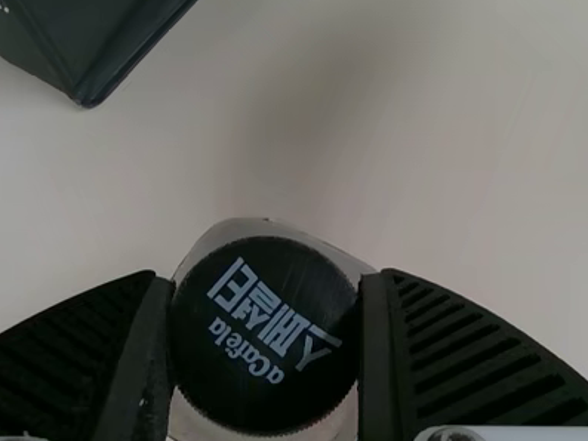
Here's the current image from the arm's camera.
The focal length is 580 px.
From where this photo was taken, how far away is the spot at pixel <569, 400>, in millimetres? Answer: Somewhere near 82 mm.
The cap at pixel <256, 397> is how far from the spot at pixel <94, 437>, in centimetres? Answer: Best guess: 4 cm.
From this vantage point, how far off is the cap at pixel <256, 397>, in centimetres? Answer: It's about 11 cm away.
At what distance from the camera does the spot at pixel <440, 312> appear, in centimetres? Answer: 11 cm, roughly.
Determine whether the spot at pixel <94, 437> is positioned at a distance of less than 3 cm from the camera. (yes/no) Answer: no
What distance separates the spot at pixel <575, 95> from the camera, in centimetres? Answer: It's roughly 36 cm from the lens.
